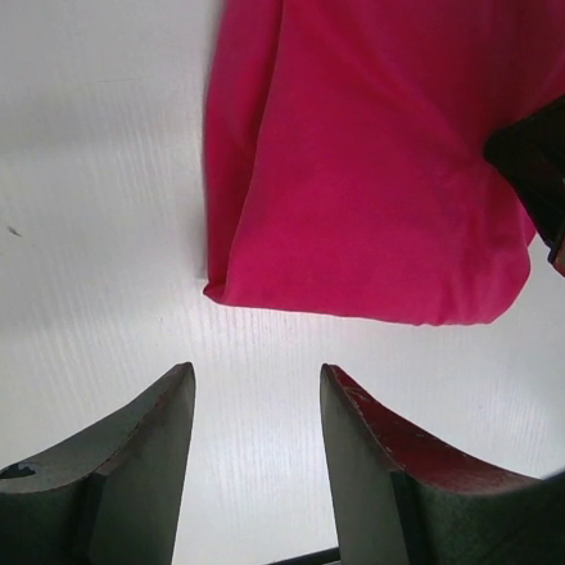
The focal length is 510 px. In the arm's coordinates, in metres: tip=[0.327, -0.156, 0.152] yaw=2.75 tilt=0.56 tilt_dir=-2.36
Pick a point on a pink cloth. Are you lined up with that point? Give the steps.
Pink cloth: at (356, 199)
Going straight down, the gripper lands at: (200, 256)
Error right in the image ≈ 0.068 m
Error up in the image ≈ 0.035 m
Image right, in the arm's axes = (cos(yaw), sin(yaw)) = (cos(2.75), sin(2.75)) = (-0.924, 0.382)
Image up, in the arm's axes = (-sin(yaw), cos(yaw)) = (-0.382, -0.924)
Move = error right × image right + error up × image up = 0.068 × (-0.924, 0.382) + 0.035 × (-0.382, -0.924) = (-0.076, -0.006) m
Target = tip + move = (0.327, -0.156) + (-0.076, -0.006) = (0.251, -0.162) m
Distance to move = √((-0.076)² + (-0.006)²) = 0.076 m
Lined up (within 0.02 m)? 0.076 ≥ 0.02, so no
